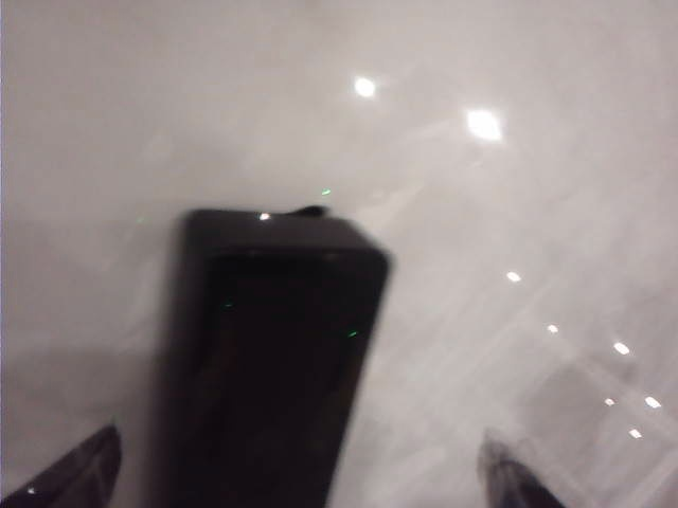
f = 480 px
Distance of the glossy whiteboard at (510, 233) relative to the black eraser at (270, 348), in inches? ~4.0 inches
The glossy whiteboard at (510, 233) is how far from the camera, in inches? ~6.9 inches
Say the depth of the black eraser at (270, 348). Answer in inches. ~4.6 inches
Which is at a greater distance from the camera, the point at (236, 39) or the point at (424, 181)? the point at (424, 181)
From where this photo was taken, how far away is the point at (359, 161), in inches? ~5.5 inches
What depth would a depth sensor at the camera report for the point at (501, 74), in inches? ~5.8 inches
